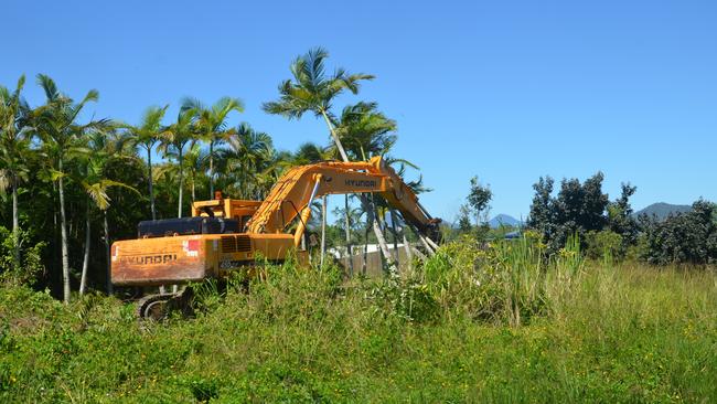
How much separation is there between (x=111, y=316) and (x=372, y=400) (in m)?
6.46

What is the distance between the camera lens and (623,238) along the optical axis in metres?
23.2

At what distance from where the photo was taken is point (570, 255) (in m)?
12.5

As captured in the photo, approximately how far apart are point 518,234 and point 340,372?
608cm

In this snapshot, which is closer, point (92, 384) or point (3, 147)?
point (92, 384)

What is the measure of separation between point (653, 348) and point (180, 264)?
775 centimetres

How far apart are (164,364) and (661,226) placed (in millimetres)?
16183

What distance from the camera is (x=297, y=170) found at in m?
16.2

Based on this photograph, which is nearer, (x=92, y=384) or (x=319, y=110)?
(x=92, y=384)

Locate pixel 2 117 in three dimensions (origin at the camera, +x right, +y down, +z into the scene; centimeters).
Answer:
(-978, -232, 2139)

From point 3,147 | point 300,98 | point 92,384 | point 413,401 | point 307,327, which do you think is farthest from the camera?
point 300,98

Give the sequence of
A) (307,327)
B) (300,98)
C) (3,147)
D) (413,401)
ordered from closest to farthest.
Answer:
(413,401) < (307,327) < (3,147) < (300,98)

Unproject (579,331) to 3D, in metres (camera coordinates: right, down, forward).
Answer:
(2.86, 1.68, 10.05)

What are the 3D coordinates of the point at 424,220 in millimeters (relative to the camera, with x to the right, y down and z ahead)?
(1751, 485, 20750)

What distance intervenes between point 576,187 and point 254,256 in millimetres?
13217

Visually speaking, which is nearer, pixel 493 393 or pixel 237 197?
pixel 493 393

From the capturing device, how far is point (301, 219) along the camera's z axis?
50.9ft

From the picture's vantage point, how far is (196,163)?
27391 millimetres

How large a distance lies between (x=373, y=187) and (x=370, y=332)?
28.9 feet

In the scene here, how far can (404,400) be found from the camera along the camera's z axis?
6910 mm

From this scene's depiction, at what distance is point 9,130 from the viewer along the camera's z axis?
70.2 ft

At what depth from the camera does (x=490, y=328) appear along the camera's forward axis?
1129 centimetres

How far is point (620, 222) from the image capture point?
930 inches
